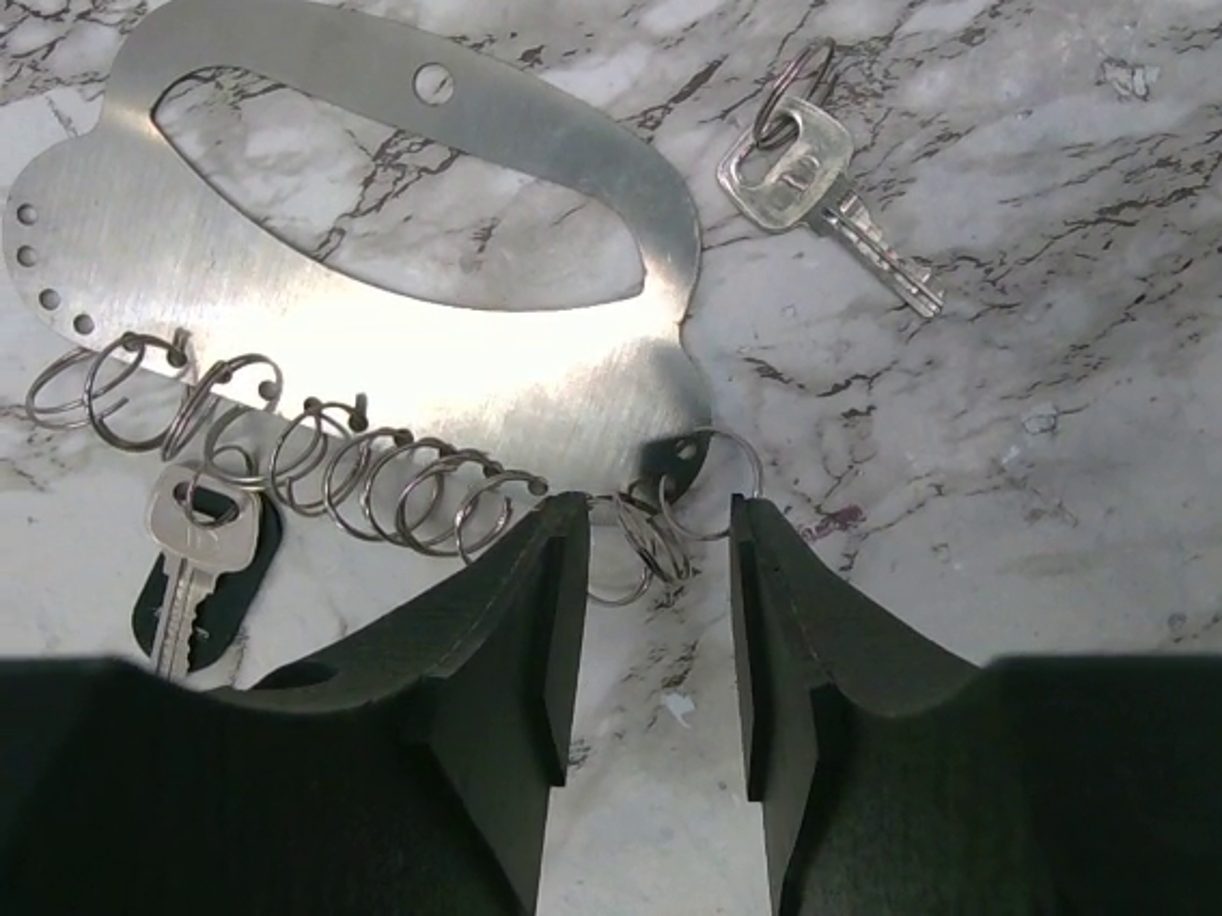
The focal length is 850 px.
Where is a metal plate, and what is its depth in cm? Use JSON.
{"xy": [582, 397], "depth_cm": 17.8}
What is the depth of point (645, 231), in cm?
17.1
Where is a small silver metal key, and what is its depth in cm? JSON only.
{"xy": [203, 550], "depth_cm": 18.6}
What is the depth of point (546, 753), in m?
0.117
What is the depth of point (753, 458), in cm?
18.0
